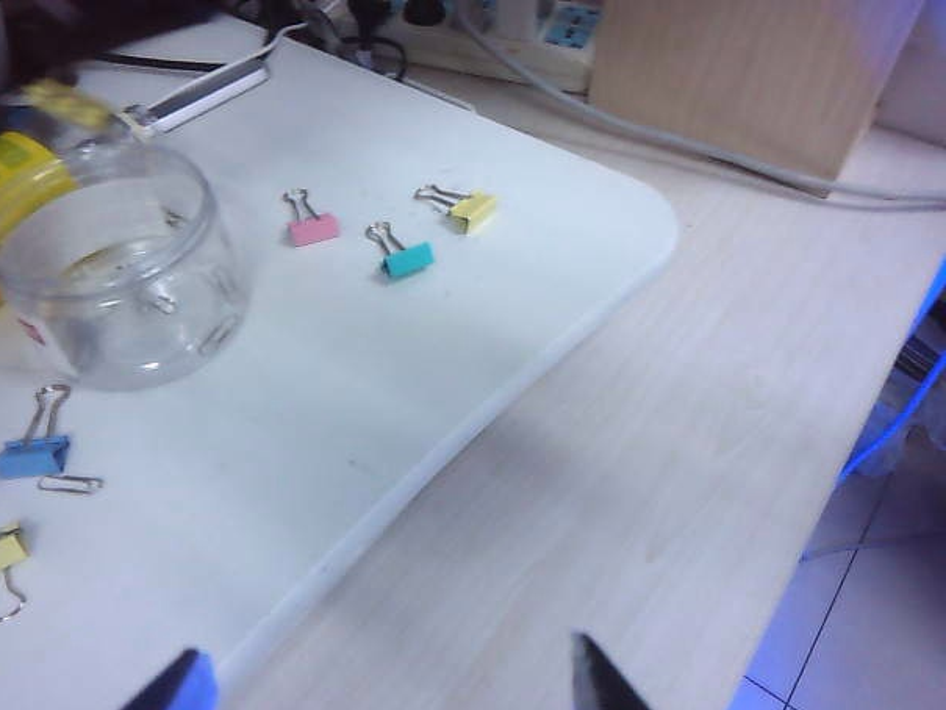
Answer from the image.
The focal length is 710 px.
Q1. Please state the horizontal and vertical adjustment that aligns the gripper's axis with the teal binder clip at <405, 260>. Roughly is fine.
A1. left by 1 in / down by 2 in

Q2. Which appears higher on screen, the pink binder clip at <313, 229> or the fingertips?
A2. the pink binder clip at <313, 229>

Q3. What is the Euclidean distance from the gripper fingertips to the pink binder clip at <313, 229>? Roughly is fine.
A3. about 13 in

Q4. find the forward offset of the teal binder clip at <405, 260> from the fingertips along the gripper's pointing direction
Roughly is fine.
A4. about 11 in

